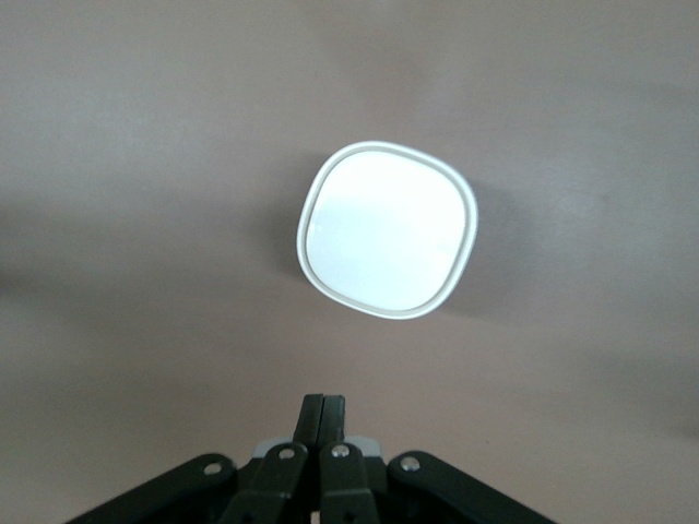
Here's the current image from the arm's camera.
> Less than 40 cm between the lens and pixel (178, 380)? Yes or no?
no
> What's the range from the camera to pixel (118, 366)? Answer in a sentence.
Pixel (118, 366) sits about 51.9 cm away.
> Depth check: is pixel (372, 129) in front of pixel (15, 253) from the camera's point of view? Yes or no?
yes
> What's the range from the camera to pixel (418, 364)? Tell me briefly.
47.4 cm, roughly.
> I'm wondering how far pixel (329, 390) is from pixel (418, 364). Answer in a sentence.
The distance is about 10.9 cm.
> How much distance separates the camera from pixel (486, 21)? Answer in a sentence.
Its depth is about 41.8 cm.
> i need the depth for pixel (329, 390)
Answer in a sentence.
Its depth is about 49.1 cm.
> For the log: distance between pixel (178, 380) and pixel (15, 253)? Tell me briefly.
Approximately 25.6 cm.
